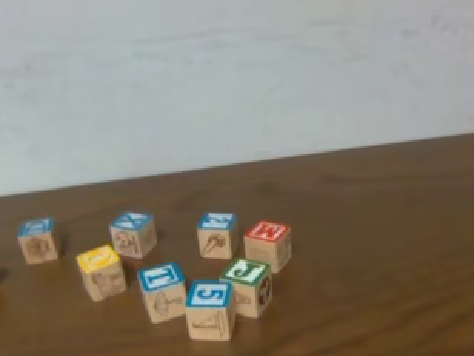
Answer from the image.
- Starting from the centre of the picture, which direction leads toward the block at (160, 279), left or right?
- Left.
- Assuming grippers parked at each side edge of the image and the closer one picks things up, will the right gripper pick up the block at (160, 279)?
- No.
